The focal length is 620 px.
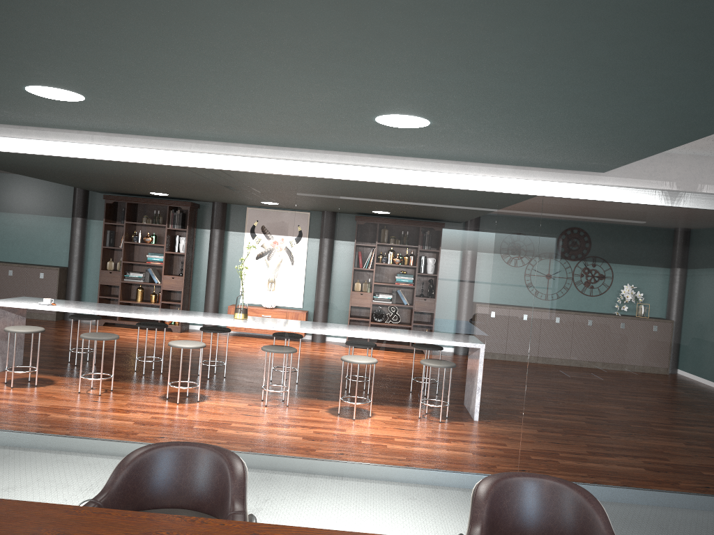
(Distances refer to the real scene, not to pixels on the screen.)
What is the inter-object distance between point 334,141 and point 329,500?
2.04 m

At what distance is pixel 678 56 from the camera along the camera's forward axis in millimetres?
1696

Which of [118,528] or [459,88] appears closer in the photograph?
[118,528]

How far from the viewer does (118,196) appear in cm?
929

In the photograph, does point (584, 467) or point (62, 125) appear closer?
point (62, 125)

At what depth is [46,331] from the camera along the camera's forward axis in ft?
27.6

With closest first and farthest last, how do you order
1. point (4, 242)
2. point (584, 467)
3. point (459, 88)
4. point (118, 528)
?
point (118, 528), point (459, 88), point (584, 467), point (4, 242)

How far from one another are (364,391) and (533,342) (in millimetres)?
1107

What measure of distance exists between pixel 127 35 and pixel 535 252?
2760 mm

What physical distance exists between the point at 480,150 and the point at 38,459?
3213 mm

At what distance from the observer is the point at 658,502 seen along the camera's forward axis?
3877 millimetres

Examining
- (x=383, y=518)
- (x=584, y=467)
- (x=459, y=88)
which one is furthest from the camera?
(x=584, y=467)

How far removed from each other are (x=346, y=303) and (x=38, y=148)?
219 centimetres

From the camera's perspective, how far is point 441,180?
3.87 m

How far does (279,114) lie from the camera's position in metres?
2.87

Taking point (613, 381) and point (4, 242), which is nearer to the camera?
point (613, 381)

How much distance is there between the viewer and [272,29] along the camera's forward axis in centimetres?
175

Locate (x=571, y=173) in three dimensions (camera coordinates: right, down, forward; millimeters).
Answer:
(1309, -572, 3774)

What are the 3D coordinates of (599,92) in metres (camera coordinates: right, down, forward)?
(0.82, -0.59, 2.09)

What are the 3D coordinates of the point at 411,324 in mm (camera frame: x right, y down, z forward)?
(341, 363, 3907)

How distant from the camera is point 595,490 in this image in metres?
3.88

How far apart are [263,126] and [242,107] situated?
0.40 meters

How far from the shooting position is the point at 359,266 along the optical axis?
391 centimetres
